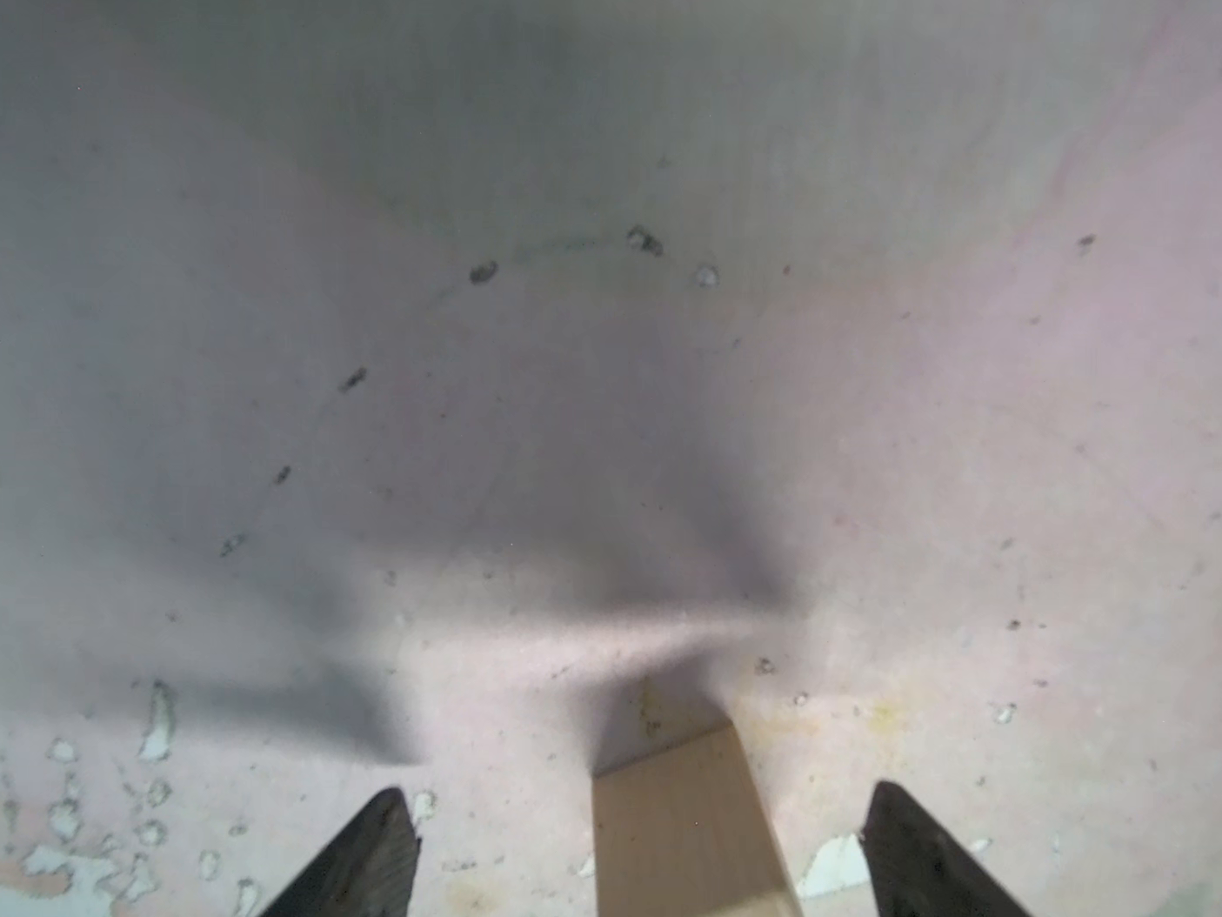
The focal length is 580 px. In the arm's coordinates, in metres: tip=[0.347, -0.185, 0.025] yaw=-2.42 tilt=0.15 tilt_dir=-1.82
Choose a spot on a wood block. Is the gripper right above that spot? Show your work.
Wood block: at (693, 879)
Spot straight below the gripper: (630, 741)
Error right in the picture ≈ 0.007 m
Error up in the picture ≈ -0.005 m
Picture right, in the arm's axes = (cos(yaw), sin(yaw)) = (cos(-2.42), sin(-2.42)) = (-0.751, -0.661)
Picture up, in the arm's axes = (-sin(yaw), cos(yaw)) = (0.661, -0.751)
Move = error right · picture right + error up · picture up = 0.007 · (-0.751, -0.661) + (-0.005) · (0.661, -0.751) = (-0.009, -0.001) m
New position = tip + move = (0.347, -0.185) + (-0.009, -0.001) = (0.338, -0.186) m
Distance to move = √((-0.009)² + (-0.001)²) = 0.009 m
Lined up (within 0.02 m)? 0.009 < 0.02, so yes
